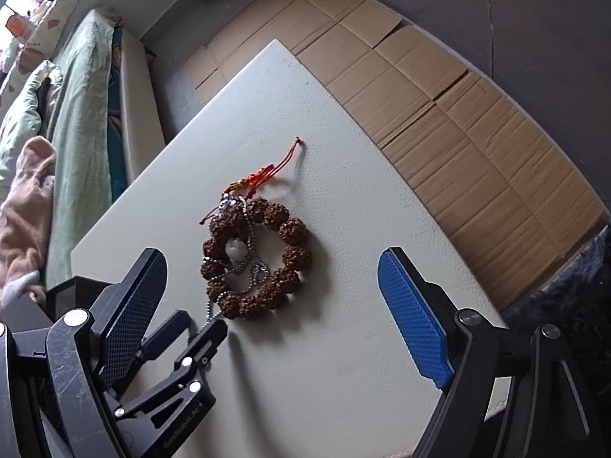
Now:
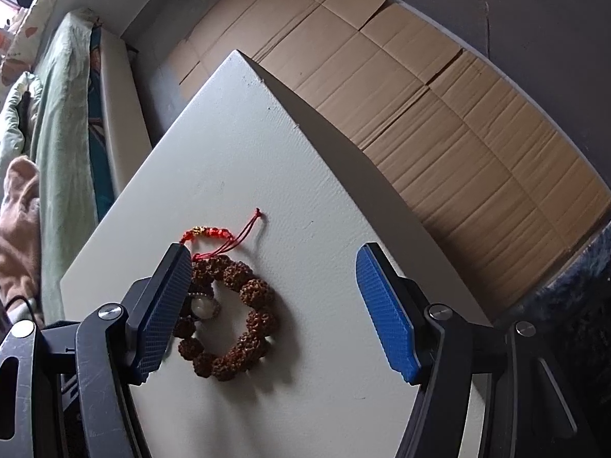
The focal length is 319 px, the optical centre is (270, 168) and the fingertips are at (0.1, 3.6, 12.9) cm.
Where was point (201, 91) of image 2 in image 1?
[242, 72]
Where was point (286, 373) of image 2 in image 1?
[315, 307]
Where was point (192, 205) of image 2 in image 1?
[229, 164]
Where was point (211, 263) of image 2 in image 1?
[252, 205]
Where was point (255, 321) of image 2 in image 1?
[292, 254]
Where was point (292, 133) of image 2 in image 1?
[328, 100]
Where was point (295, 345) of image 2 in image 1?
[326, 280]
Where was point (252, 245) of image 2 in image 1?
[293, 171]
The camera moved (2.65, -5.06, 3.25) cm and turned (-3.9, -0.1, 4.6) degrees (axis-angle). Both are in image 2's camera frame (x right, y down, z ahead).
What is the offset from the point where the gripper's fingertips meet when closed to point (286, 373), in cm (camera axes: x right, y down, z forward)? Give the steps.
In image 1: (315, 307)
Lens distortion: too large to triangulate
Depth by eye ≈ 16.6 cm
Right of the camera ≈ 1.0 cm
Down from the camera ≈ 12.5 cm
From the fingertips = (right, down, depth) - fingertips = (1.0, 12.5, 16.6) - (0.1, 3.6, 12.9) = (0.9, 8.9, 3.7) cm
Would closing now pinch that exact spot? no
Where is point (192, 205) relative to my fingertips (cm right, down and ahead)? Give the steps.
In image 1: (229, 164)
Lens distortion: small
With the camera's turn undone = (229, 164) rotated by (3.9, 0.1, -4.6) degrees = (228, 146)
Parallax in y = 146 - 205 = -59 px
Pixels from centre = 146 - 168 = -22 px
Depth = (focal length × move down - pixels from centre × move ahead) / parallax = (319 × (-5.06) - (-22) × 3.25) / (-59) = (-1614.14 - (-71.5)) / (-59) = -1542.64 / (-59) = 26.1 cm
Right of the camera = (x - centre x) × depth / focal length = (192 - 270) × 26.1 / 319 = -6.4 cm
Down from the camera = (y - centre y) × depth / focal length = (205 - 168) × 26.1 / 319 = 3.0 cm
From the fingertips = (right, down, depth) - fingertips = (-6.4, 3.0, 26.1) - (0.1, 3.6, 12.9) = (-6.5, -0.6, 13.2) cm
Would closing now pinch that exact spot? no
